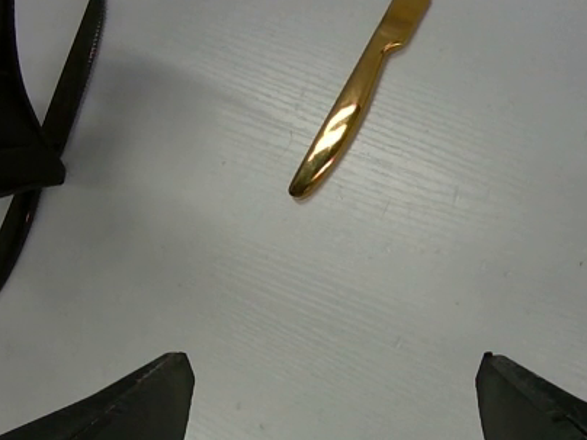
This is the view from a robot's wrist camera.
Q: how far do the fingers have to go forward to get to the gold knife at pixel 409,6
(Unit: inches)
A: 9.4
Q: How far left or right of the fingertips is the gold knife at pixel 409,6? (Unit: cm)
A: right 4.1
